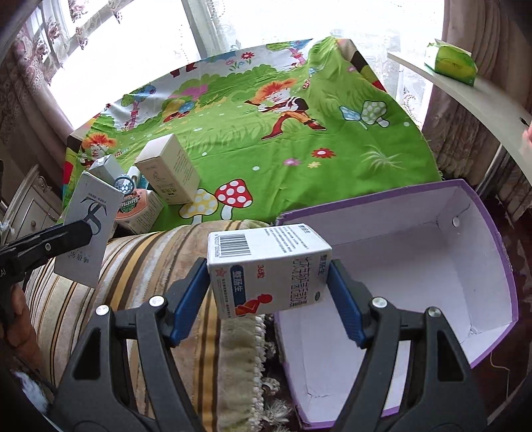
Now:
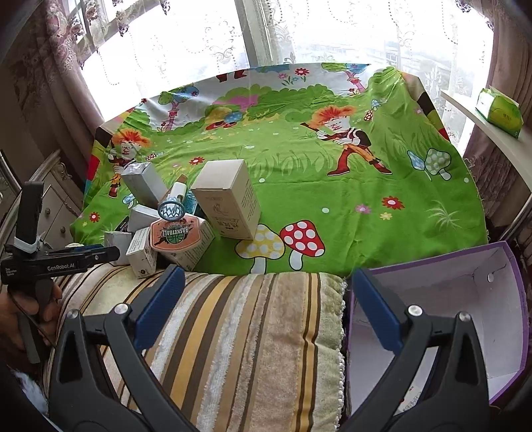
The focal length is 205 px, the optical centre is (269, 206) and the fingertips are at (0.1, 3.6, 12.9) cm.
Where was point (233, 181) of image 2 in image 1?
[163, 149]
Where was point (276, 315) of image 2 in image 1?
[189, 248]
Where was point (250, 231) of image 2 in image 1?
[188, 194]
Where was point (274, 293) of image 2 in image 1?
[192, 233]
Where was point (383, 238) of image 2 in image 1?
[310, 184]
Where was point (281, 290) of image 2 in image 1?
[198, 230]
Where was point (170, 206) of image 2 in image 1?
[122, 182]
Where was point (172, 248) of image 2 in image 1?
[125, 216]
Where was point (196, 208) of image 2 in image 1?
[147, 184]
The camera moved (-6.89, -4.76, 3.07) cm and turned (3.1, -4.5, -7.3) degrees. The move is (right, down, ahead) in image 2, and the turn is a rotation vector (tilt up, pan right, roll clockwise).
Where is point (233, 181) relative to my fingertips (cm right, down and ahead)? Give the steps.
In image 1: (163, 149)
Lens distortion: too large to triangulate
Depth ≈ 20.8 cm
Right of the camera = (x - centre x) · depth / focal length = (233 - 269) · 20.8 / 205 = -3.7 cm
Down from the camera = (y - centre y) · depth / focal length = (181 - 206) · 20.8 / 205 = -2.5 cm
Offset = (right, down, depth) - fingertips = (-3.7, -2.5, 20.8) - (0.1, 3.6, 12.9) = (-3.8, -6.1, 7.9) cm
Between the fingers? no
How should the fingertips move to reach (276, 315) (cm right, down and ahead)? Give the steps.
In image 1: (189, 248)
Lens distortion: too large to triangulate
Depth ≈ 14.6 cm
Right of the camera ≈ 0.6 cm
Down from the camera ≈ 8.6 cm
Offset = (right, down, depth) - fingertips = (0.6, 8.6, 14.6) - (0.1, 3.6, 12.9) = (0.5, 5.0, 1.7) cm
Between the fingers? no
